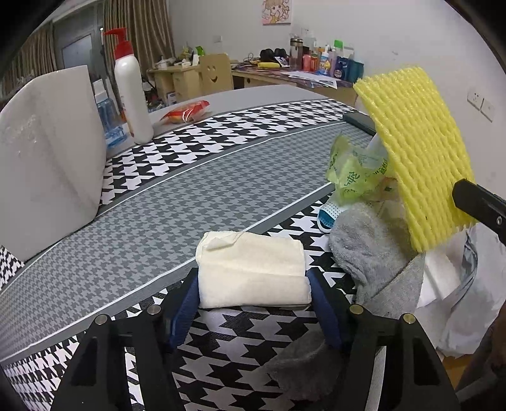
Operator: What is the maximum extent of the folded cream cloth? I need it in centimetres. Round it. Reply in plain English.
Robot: The longest side of the folded cream cloth is approximately 7 cm.
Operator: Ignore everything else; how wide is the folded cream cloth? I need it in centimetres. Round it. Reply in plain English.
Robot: The physical width of the folded cream cloth comes out to 4 cm.
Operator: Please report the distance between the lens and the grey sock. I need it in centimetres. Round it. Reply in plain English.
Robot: The grey sock appears at a camera distance of 12 cm.
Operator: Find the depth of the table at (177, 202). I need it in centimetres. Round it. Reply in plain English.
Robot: The table appears at a camera distance of 17 cm.
